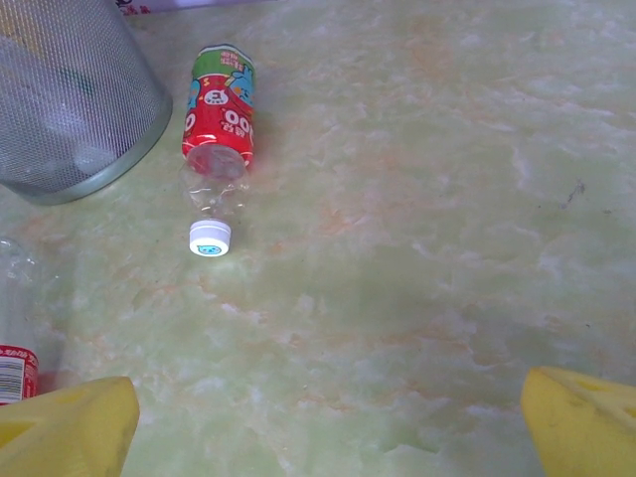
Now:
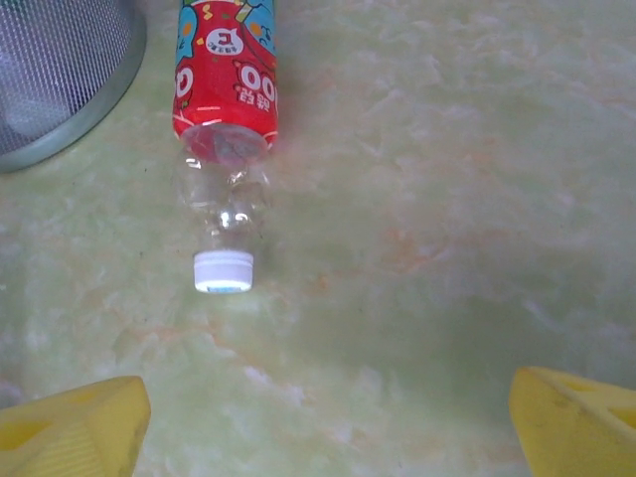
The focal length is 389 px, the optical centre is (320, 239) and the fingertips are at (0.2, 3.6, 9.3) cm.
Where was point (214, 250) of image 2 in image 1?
[203, 220]
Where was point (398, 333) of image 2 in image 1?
[327, 272]
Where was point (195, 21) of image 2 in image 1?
[198, 87]
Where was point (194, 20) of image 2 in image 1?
[198, 87]
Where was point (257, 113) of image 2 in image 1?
[236, 138]
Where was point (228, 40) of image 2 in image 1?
[218, 96]
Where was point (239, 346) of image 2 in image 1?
[219, 291]
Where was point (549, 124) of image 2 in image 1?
[435, 136]
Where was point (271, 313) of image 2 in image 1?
[242, 268]
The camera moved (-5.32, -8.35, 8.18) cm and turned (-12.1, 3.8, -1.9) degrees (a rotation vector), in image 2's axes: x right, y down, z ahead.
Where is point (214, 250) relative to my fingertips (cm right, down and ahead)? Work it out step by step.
In image 1: (203, 220)
Lens distortion: small
Corrected for the turn = (203, 220) rotated by (12.1, -3.8, 1.9) degrees = (172, 129)
Disparity in y = 129 - 250 = -121 px
Pixels from centre = 129 - 239 = -110 px
Depth = (focal length * move down - pixels from centre * move ahead) / disparity = (389 * (-8.35) - (-110) * 8.18) / (-121) = (-3248.15 - (-899.8)) / (-121) = -2348.35 / (-121) = 19.4 cm
Right of the camera = (x - centre x) * depth / focal length = (214 - 320) * 19.4 / 389 = -5.3 cm
Down from the camera = (y - centre y) * depth / focal length = (250 - 239) * 19.4 / 389 = 0.5 cm
Offset = (right, down, depth) - fingertips = (-5.3, 0.5, 19.4) - (0.2, 3.6, 9.3) = (-5.5, -3.1, 10.1) cm
Would the fingertips close on that exact spot? no
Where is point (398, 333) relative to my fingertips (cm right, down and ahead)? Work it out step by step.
In image 1: (327, 272)
Lens distortion: small
Corrected for the turn = (327, 272) rotated by (12.1, -3.8, 1.9) degrees = (301, 189)
Disparity in y = 189 - 333 = -144 px
Pixels from centre = 189 - 239 = -50 px
Depth = (focal length * move down - pixels from centre * move ahead) / disparity = (389 * (-8.35) - (-50) * 8.18) / (-144) = (-3248.15 - (-409)) / (-144) = -2839.15 / (-144) = 19.7 cm
Right of the camera = (x - centre x) * depth / focal length = (398 - 320) * 19.7 / 389 = 4.0 cm
Down from the camera = (y - centre y) * depth / focal length = (333 - 239) * 19.7 / 389 = 4.8 cm
Offset = (right, down, depth) - fingertips = (4.0, 4.8, 19.7) - (0.2, 3.6, 9.3) = (3.8, 1.2, 10.4) cm
Would the fingertips close on that exact spot? no
